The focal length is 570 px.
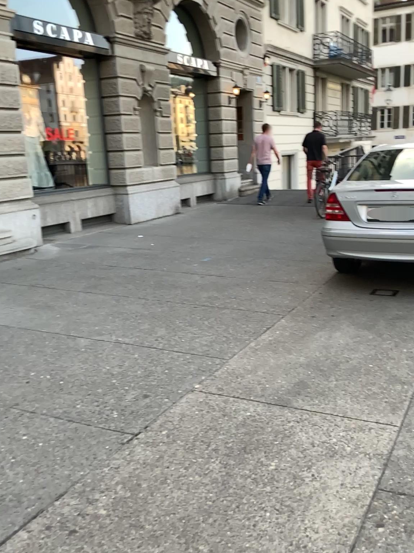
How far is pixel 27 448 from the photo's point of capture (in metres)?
2.93

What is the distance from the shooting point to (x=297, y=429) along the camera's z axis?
2.96 meters

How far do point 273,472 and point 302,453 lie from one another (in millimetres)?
211

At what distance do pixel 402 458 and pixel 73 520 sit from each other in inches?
57.9

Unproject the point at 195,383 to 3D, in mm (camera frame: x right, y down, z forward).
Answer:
(-75, 671, 3611)

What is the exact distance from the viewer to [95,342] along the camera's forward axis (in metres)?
4.39

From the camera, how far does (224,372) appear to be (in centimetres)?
375

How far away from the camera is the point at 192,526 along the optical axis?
7.46 ft

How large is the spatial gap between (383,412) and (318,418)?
0.35m

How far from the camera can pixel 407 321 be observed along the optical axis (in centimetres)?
454

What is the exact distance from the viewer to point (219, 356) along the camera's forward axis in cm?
404

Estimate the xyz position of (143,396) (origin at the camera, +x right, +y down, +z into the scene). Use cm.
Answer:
(-38, 72, 345)

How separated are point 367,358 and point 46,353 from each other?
2278 millimetres

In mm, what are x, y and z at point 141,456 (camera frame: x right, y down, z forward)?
(-319, 869, 2794)

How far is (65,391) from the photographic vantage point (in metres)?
3.57

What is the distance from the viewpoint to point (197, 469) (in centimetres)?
265
